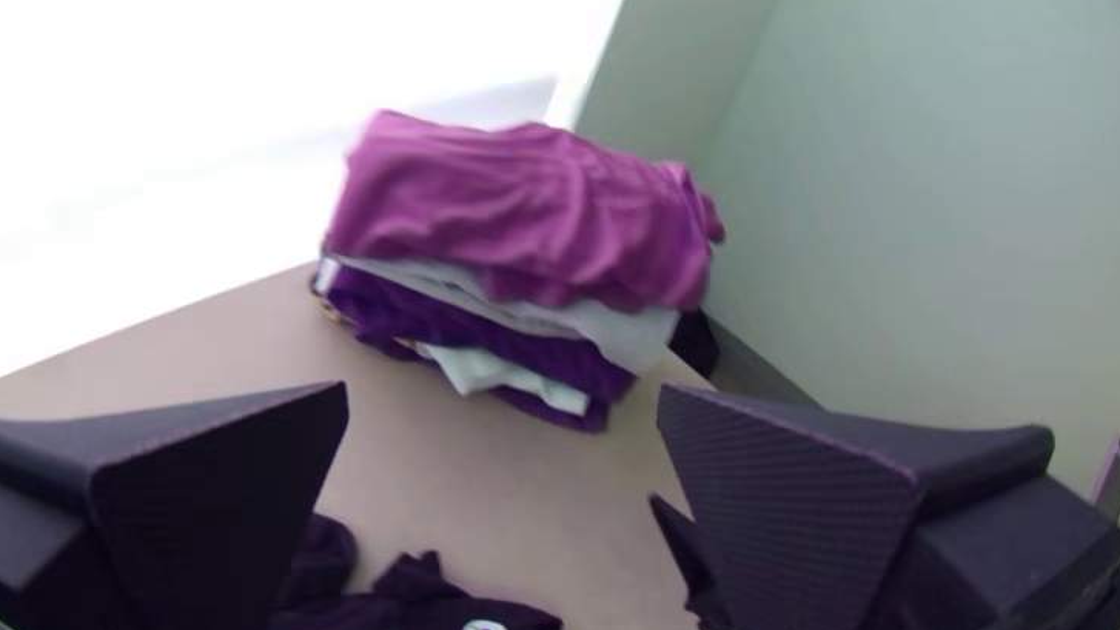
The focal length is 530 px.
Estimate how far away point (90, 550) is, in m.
0.036
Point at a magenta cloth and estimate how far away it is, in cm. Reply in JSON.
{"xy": [575, 222], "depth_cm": 41.7}
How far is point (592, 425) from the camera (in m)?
0.502
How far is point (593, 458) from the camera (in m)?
0.486
